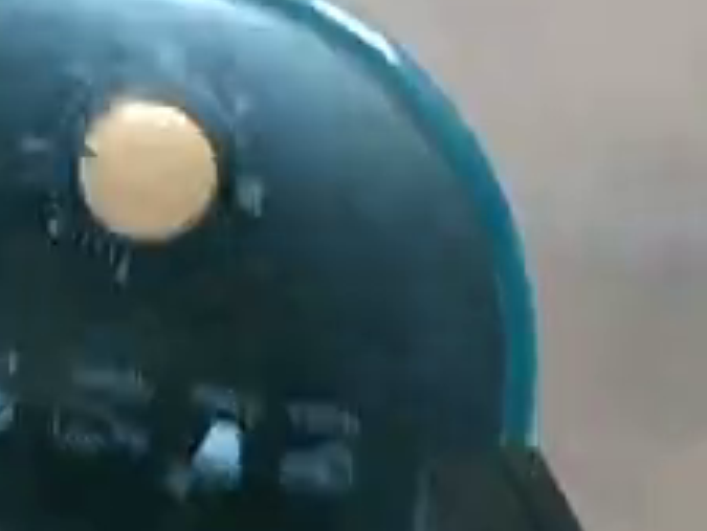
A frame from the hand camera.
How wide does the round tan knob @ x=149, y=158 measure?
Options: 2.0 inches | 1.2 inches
1.2 inches
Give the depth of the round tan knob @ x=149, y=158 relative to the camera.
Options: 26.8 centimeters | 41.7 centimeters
26.8 centimeters
